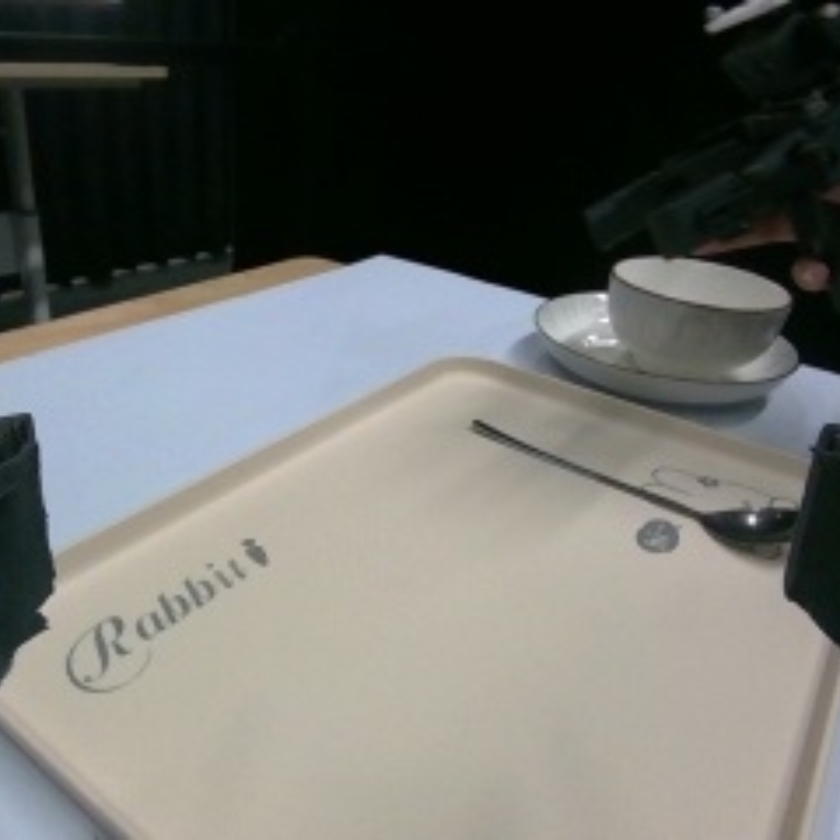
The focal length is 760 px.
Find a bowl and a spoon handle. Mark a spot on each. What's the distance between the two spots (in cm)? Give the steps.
Bowl: pixel (698, 313), depth ≈ 46.2 cm
Spoon handle: pixel (484, 428), depth ≈ 45.2 cm
Difference across the image ≈ 15.0 cm
Depth difference = 46.2 - 45.2 = 1.0 cm
Total distance = sqrt(difference across the image^2 + depth difference^2) = sqrt(15.0^2 + 1.0^2) = 15.0 cm
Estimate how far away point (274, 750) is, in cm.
24.1
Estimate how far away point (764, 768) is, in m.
0.246
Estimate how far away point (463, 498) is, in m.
0.382
